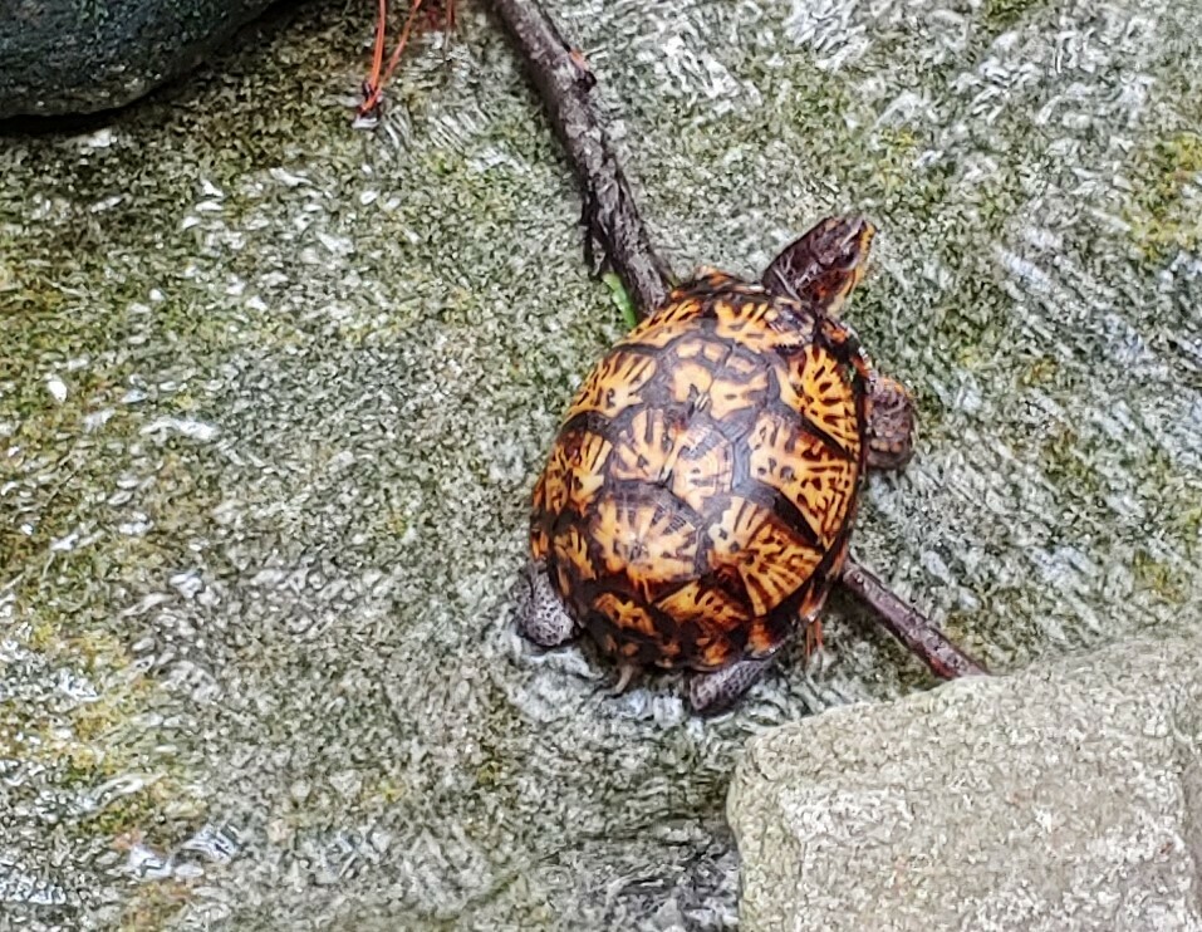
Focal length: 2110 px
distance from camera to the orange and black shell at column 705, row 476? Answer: The depth is 27.0 inches.
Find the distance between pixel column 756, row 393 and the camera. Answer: It's 27.4 inches away.
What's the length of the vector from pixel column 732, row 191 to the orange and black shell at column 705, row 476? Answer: 5.4 inches
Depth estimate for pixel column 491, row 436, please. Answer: 29.2 inches from the camera.
